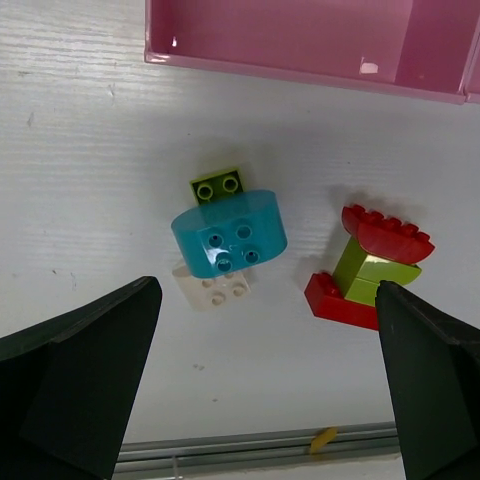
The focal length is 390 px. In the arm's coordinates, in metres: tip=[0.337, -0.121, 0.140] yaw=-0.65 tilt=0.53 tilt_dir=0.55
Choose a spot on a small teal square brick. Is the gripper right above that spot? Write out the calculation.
Small teal square brick: pixel (233, 234)
Spot straight below the gripper: (241, 224)
Gap right in the picture ~ -0.004 m
Gap up in the picture ~ -0.006 m
Picture right, in the arm's axes = (cos(yaw), sin(yaw)) = (cos(-0.65), sin(-0.65)) = (0.796, -0.605)
Picture up, in the arm's axes = (-sin(yaw), cos(yaw)) = (0.605, 0.796)
Move = gap right * picture right + gap up * picture up = -0.004 * (0.796, -0.605) + (-0.006) * (0.605, 0.796) = (-0.007, -0.002) m
Target = tip + move = (0.337, -0.121) + (-0.007, -0.002) = (0.330, -0.123) m
Distance to move = sqrt((-0.007)**2 + (-0.002)**2) = 0.007 m
Lined up (within 0.02 m)? 0.007 < 0.02, so yes
